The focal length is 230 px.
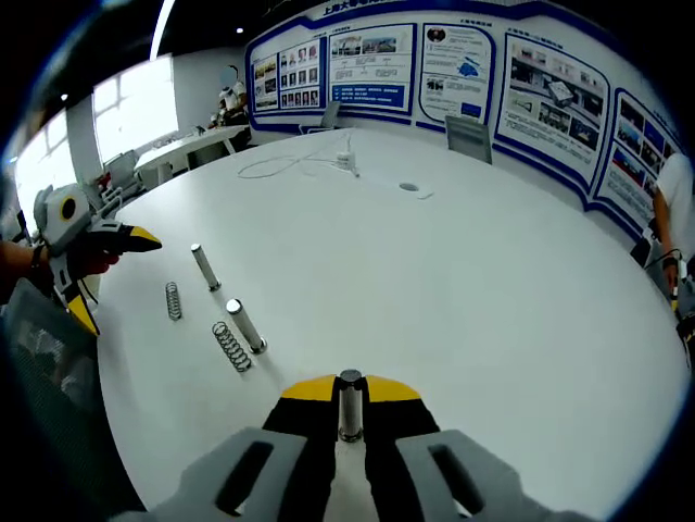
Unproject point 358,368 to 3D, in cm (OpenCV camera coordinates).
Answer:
(0.6, 7.9, 17.2)

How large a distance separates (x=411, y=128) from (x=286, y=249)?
2.212 metres

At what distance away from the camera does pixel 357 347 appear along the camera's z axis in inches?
7.33

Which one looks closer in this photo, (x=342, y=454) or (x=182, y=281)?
(x=342, y=454)

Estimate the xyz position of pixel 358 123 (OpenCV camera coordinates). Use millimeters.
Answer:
(84, -1667, 2254)

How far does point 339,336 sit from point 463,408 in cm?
12.3

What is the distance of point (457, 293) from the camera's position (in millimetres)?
233

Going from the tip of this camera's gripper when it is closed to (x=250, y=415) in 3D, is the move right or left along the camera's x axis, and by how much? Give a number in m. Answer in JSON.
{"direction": "left", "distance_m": 0.080}

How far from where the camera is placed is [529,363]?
162 mm

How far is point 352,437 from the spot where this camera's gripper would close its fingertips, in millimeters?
55

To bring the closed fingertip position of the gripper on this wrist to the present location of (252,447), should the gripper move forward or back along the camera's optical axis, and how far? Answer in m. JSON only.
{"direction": "back", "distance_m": 0.079}

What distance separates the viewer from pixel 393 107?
1.864 meters

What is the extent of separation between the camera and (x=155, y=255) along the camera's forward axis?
27.2 centimetres

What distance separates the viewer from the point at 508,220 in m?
0.376

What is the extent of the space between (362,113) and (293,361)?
2.673 metres

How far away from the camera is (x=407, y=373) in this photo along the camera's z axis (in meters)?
0.168

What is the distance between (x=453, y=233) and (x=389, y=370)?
0.238 meters

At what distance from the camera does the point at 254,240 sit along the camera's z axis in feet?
0.967

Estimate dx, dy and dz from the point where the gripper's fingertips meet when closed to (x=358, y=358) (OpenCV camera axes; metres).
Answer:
(0.002, 0.012, 0.053)

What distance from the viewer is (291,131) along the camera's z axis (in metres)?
3.011

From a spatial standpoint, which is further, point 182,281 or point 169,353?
point 182,281

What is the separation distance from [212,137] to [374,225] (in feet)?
6.990

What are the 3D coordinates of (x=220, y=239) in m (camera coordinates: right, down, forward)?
(-0.192, -0.043, 0.297)

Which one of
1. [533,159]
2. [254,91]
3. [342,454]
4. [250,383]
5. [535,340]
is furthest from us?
[254,91]

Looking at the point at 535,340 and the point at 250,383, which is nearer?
the point at 250,383

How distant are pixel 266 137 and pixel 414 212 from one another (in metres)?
4.221

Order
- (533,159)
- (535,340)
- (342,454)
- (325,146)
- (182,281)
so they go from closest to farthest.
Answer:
(342,454), (535,340), (182,281), (325,146), (533,159)
